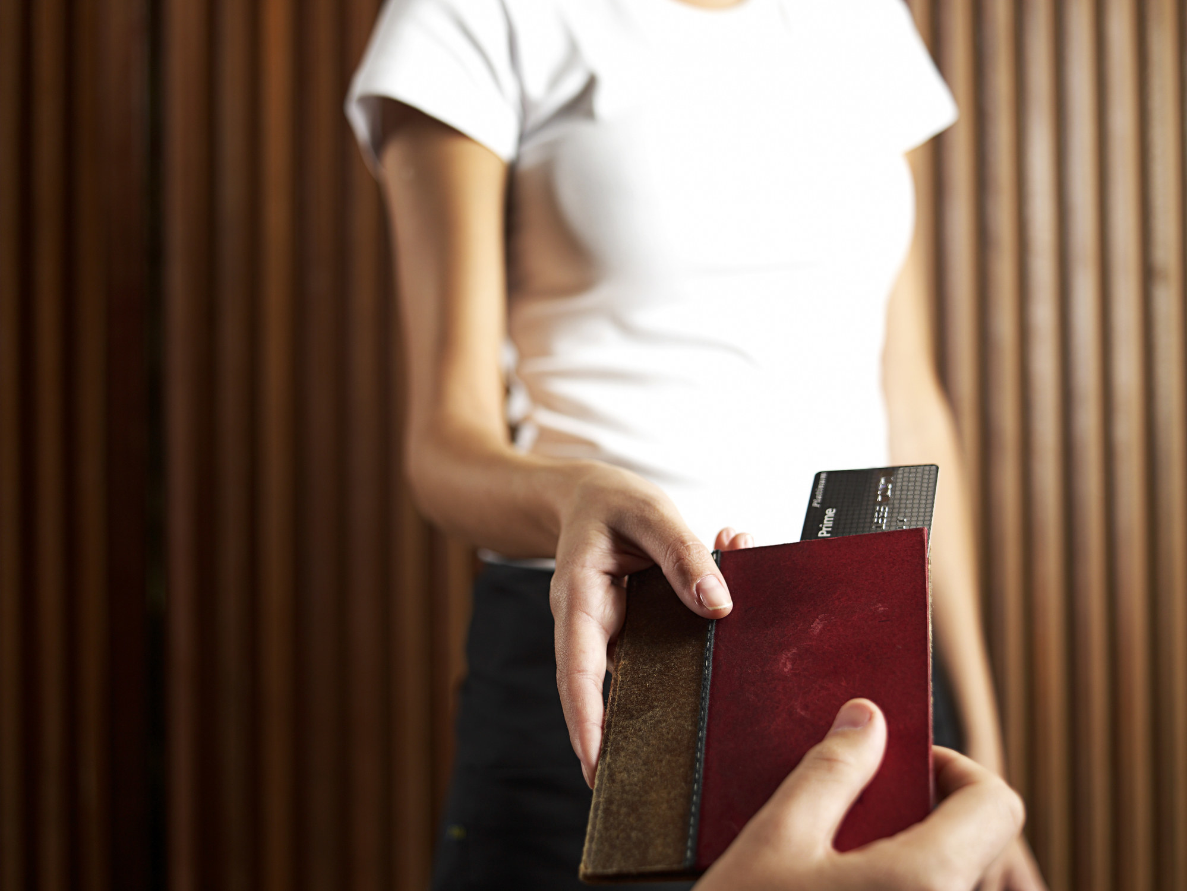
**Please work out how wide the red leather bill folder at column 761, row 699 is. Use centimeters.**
Around 12.8 cm

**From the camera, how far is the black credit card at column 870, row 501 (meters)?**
Around 0.426 m

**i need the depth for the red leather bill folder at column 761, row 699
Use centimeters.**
Around 37.0 cm

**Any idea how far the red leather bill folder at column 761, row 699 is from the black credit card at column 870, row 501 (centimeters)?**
Around 10.6 cm

